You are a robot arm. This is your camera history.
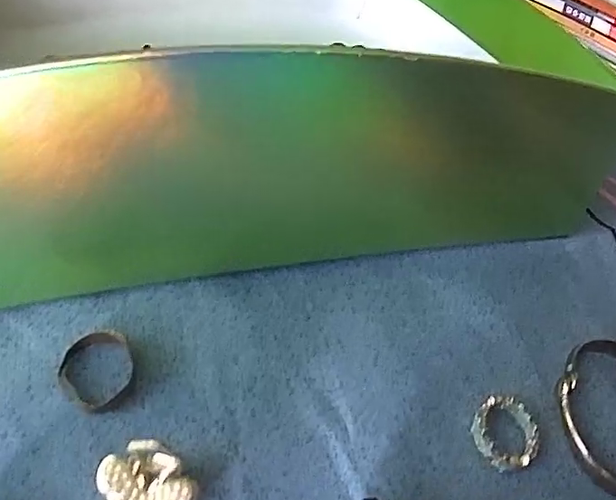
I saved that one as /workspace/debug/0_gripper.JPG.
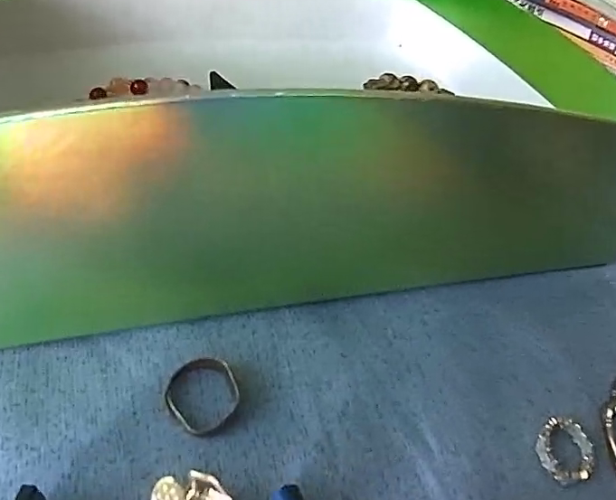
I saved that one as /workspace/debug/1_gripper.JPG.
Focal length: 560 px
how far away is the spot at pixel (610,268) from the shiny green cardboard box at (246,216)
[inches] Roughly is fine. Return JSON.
{"value_in": 8}
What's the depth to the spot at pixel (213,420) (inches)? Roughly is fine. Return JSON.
{"value_in": 6}
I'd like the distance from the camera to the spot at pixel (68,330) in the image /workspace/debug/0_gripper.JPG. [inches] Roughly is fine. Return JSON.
{"value_in": 6}
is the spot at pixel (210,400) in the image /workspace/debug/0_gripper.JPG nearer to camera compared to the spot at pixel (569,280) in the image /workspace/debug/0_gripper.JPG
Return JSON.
{"value": true}
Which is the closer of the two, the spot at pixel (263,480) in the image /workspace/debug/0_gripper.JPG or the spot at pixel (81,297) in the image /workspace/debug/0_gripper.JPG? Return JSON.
{"value": "spot at pixel (263,480) in the image /workspace/debug/0_gripper.JPG"}
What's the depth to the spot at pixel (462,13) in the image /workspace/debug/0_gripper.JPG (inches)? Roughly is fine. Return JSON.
{"value_in": 11}
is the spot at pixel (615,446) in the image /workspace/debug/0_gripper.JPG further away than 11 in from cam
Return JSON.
{"value": false}
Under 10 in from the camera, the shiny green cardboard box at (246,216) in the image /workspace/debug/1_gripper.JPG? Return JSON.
{"value": true}
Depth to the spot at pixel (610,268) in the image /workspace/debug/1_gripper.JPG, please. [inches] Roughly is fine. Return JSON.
{"value_in": 9}
